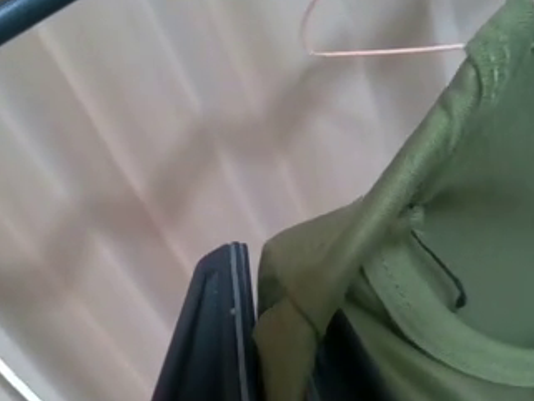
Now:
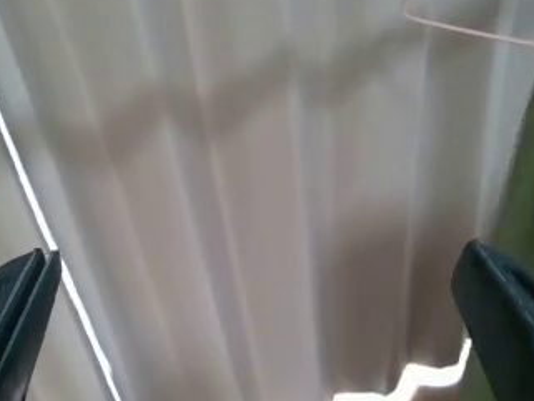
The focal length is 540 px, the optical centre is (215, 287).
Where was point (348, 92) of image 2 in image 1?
[291, 139]
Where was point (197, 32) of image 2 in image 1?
[104, 137]
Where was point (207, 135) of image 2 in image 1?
[152, 230]
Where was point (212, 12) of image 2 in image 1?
[112, 113]
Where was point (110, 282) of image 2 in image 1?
[103, 400]
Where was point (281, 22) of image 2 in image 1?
[190, 97]
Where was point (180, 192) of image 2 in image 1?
[142, 294]
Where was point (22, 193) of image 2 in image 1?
out of view
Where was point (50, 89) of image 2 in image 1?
out of view
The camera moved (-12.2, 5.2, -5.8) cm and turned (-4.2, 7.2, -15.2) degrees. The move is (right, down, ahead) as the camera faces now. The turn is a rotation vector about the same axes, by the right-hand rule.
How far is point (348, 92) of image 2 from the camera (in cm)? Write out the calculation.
In image 1: (291, 139)
Lens distortion: small
Without the rotation = (291, 139) rotated by (4.2, -7.2, 15.2) degrees = (266, 115)
Shift in x = 266 - 348 = -82 px
Pixels from centre = 266 - 215 = 51 px
Depth = (focal length · move right - pixels from centre · move ahead) / shift = (540 · (-12.2) - 51 · (-5.8)) / (-82) = (-6588 - (-295.8)) / (-82) = -6292.2 / (-82) = 76.7 cm
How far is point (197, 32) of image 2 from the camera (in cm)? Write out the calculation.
In image 1: (104, 137)
Lens distortion: small
Without the rotation = (104, 137) rotated by (4.2, -7.2, 15.2) degrees = (80, 54)
Shift in x = 80 - 197 = -117 px
Pixels from centre = 80 - 215 = -135 px
Depth = (focal length · move right - pixels from centre · move ahead) / shift = (540 · (-12.2) - (-135) · (-5.8)) / (-117) = (-6588 - 783) / (-117) = -7371 / (-117) = 63.0 cm
